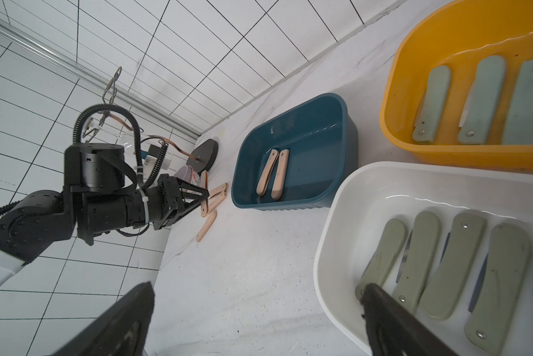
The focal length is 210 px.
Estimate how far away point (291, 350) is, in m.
0.30
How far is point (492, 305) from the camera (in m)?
0.17
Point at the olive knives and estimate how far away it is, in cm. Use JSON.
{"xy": [454, 266], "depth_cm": 19.8}
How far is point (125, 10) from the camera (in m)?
0.50
